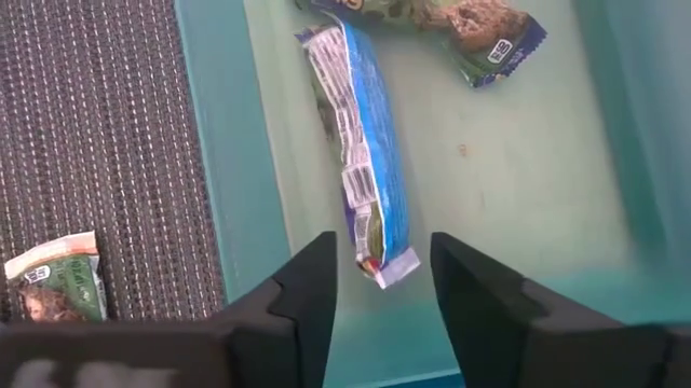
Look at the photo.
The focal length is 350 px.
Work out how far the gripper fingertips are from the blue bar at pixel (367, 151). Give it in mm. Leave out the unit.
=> 57
